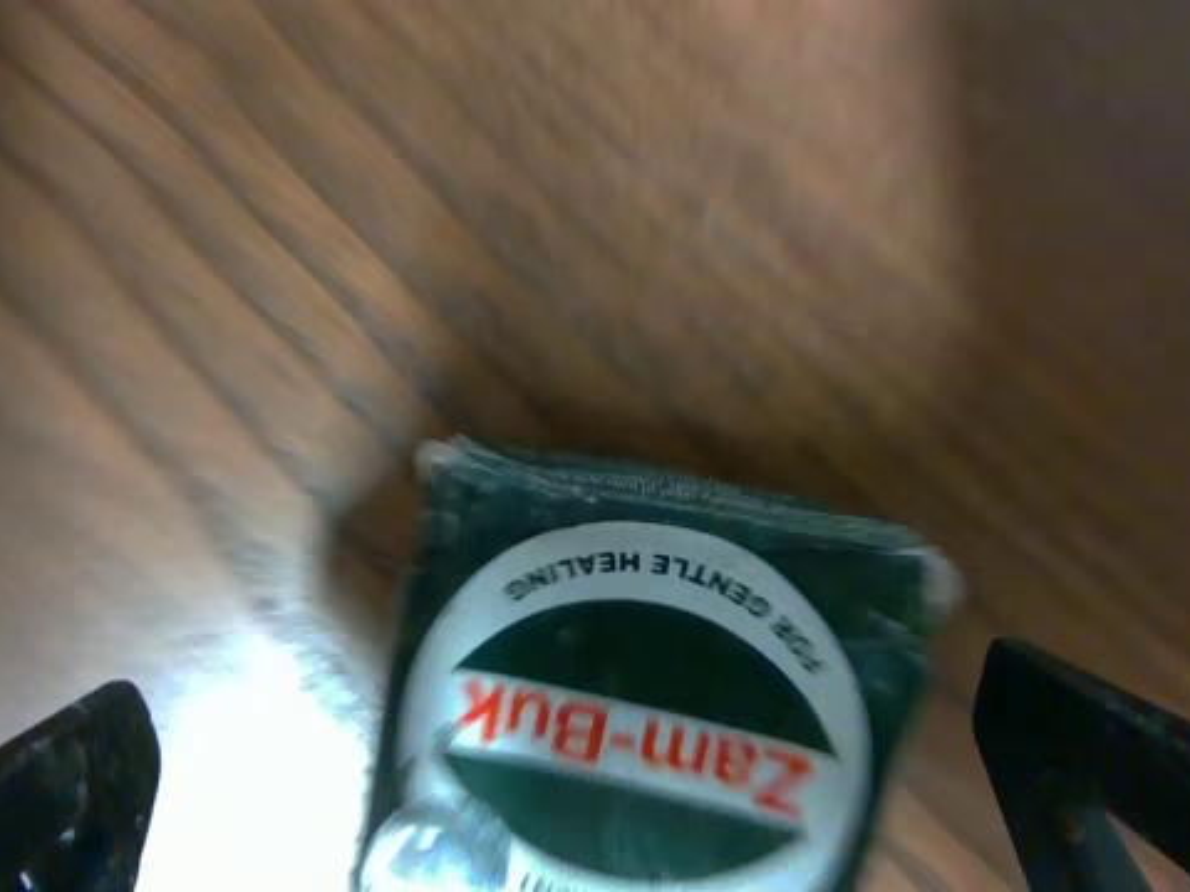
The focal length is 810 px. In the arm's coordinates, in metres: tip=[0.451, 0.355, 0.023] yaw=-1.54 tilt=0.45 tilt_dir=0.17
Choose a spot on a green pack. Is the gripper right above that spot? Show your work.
Green pack: at (668, 628)
Going straight down, the gripper lands at: (543, 729)
Offset right in the image ~ 0.015 m
Offset up in the image ~ 0.013 m
Image right, in the arm's axes = (cos(yaw), sin(yaw)) = (cos(-1.54), sin(-1.54)) = (0.031, -1.000)
Image up, in the arm's axes = (-sin(yaw), cos(yaw)) = (1.000, 0.031)
Move = offset right * image right + offset up * image up = 0.015 * (0.031, -1.000) + 0.013 * (1.000, 0.031) = (0.013, -0.015) m
New position = tip + move = (0.451, 0.355) + (0.013, -0.015) = (0.464, 0.340) m
Length of the move = sqrt(0.013**2 + (-0.015)**2) = 0.01985 m
Lined up (within 0.02 m)? 0.01985 < 0.02, so yes
